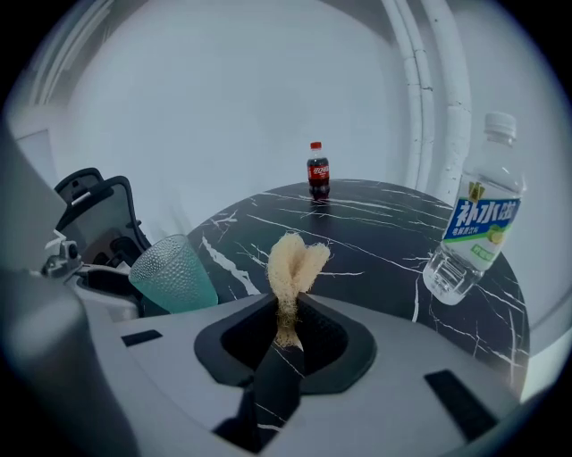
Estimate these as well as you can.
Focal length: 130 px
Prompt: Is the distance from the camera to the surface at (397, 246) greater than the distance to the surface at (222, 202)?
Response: No.

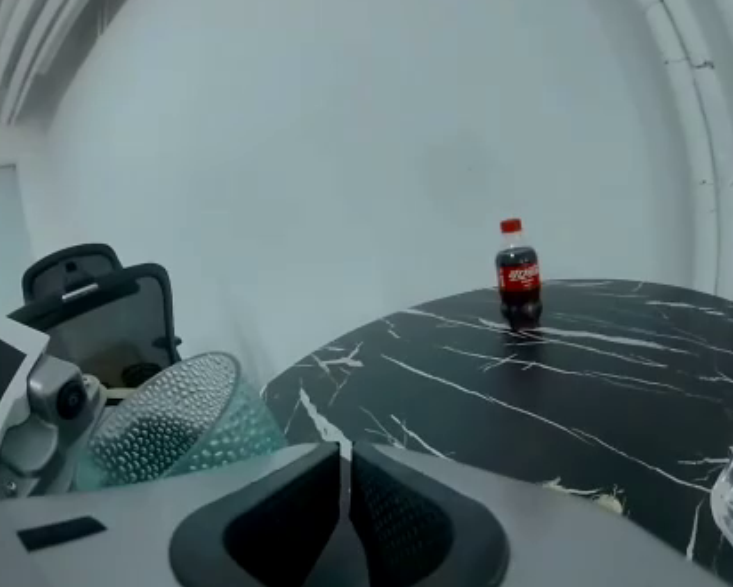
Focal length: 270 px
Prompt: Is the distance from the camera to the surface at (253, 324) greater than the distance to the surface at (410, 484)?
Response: Yes.

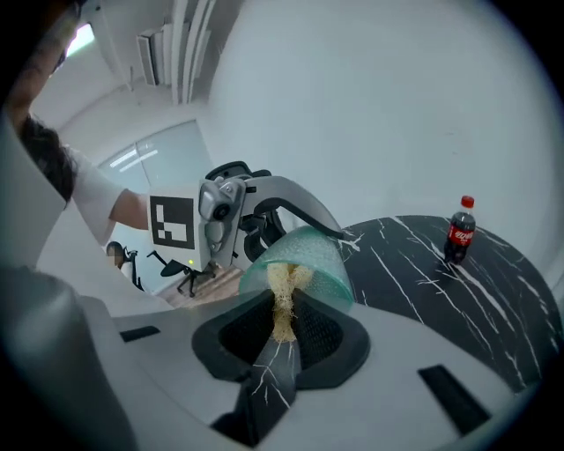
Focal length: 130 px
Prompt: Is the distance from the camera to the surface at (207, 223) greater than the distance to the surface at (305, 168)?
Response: No.

